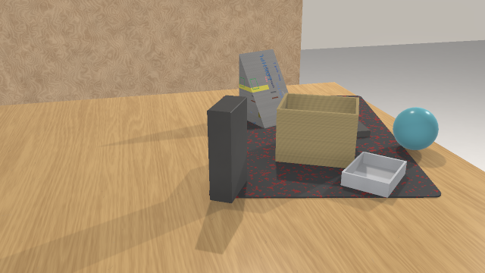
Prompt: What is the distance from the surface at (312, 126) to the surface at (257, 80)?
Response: about 23 centimeters

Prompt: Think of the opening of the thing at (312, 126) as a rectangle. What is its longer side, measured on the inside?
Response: about 11 centimeters

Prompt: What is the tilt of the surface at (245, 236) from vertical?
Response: about 90 degrees

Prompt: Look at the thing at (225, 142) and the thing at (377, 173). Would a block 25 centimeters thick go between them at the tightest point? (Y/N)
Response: N

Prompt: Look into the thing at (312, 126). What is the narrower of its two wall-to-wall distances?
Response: about 8 centimeters

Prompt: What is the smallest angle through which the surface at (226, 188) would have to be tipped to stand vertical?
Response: about 0 degrees

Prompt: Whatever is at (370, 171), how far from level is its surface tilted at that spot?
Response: about 0 degrees

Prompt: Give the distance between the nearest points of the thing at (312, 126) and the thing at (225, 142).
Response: about 8 centimeters

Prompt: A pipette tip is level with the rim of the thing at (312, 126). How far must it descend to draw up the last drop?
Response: about 8 centimeters

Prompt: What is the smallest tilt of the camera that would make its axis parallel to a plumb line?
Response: about 68 degrees

